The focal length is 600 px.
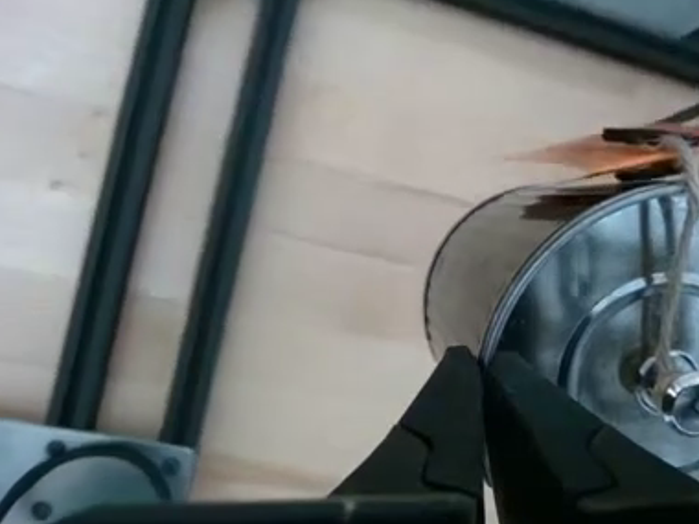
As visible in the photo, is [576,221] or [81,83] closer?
[576,221]

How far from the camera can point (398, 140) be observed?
355mm

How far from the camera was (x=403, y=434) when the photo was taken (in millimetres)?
72

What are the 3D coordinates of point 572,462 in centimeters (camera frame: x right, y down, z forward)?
(2.5, 2.2, 6.3)

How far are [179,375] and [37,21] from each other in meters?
0.198

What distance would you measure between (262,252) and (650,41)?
10.96 inches

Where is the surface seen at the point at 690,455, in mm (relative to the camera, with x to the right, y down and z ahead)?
(74, 42, 120)

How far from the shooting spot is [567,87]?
0.367 meters

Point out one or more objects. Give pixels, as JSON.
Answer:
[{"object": "orange tag", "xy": [657, 146]}]

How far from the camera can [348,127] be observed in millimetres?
352

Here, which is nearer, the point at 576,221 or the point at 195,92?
the point at 576,221

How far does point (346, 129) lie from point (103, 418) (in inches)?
8.05

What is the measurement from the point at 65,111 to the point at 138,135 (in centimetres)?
3.9

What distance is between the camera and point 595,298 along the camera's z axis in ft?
0.385

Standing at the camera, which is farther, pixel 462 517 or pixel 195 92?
pixel 195 92

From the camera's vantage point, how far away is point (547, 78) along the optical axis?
365mm

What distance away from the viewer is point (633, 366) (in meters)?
0.118

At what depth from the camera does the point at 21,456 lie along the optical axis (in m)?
0.303
